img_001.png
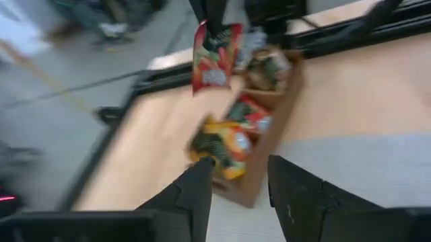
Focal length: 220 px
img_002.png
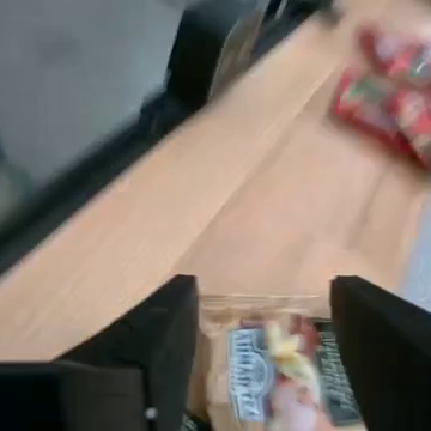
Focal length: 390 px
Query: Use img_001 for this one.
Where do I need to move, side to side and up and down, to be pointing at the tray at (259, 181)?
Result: right by 43 millimetres, then down by 110 millimetres
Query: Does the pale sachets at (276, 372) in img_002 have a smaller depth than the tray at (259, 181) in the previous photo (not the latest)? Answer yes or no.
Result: yes
